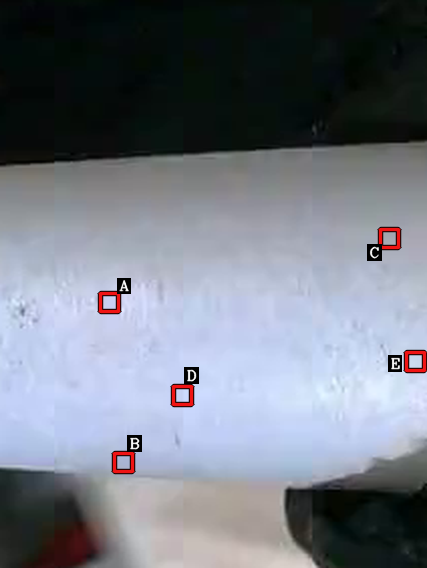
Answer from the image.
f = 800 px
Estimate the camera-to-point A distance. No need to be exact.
87 mm
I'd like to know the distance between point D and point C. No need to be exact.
27 mm
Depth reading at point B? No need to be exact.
95 mm
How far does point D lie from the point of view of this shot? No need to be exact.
86 mm
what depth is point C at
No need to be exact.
80 mm
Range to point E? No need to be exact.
77 mm
